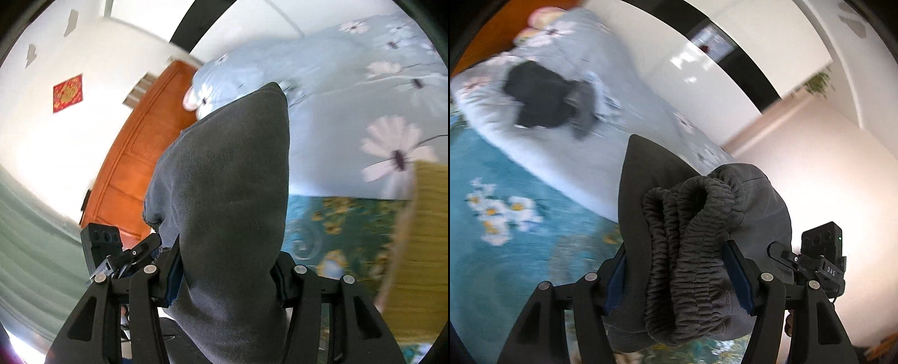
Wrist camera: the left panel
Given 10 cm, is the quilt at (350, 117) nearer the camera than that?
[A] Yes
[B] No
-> [B] No
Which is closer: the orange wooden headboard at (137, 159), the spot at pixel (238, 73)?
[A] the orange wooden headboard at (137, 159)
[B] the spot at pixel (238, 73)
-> [B] the spot at pixel (238, 73)
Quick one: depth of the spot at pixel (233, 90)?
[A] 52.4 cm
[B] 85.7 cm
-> [B] 85.7 cm
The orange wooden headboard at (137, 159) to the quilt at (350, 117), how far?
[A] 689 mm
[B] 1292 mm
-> [B] 1292 mm
